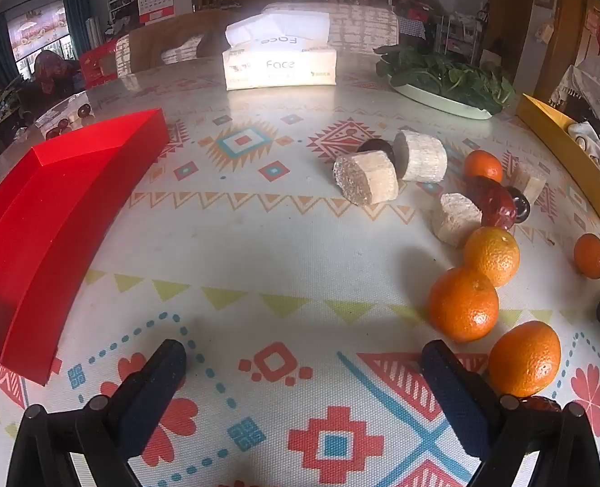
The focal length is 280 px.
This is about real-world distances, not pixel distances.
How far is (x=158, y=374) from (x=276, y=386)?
48mm

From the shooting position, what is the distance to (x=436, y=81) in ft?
0.899

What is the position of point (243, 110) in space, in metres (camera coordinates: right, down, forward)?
(-0.060, -0.144, 0.271)

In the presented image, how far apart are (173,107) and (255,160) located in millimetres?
191

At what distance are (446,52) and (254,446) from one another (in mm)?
4110

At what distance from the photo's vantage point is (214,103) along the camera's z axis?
11.47 inches

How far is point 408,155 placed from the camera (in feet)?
0.537

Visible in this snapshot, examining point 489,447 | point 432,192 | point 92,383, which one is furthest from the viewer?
point 432,192

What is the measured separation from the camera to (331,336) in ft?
0.382

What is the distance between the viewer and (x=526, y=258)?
142 mm

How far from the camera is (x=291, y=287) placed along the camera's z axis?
133mm

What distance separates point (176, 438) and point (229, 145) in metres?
0.211

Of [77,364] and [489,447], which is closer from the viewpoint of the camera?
[489,447]

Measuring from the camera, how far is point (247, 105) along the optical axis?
10.91 inches

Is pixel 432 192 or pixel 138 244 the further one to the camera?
pixel 432 192

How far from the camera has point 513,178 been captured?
0.170 meters

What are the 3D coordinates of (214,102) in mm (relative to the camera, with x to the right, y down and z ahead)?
(-102, -170, 292)

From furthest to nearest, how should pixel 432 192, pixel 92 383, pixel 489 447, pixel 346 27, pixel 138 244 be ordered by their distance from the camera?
pixel 346 27 > pixel 432 192 > pixel 138 244 > pixel 92 383 > pixel 489 447

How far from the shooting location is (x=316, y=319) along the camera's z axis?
4.80 inches

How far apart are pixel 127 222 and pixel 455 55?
4.079 meters

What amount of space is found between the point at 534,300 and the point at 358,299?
115mm

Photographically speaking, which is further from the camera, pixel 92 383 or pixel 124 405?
pixel 92 383

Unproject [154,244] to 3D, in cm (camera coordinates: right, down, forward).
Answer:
(-8.8, -0.1, 15.2)
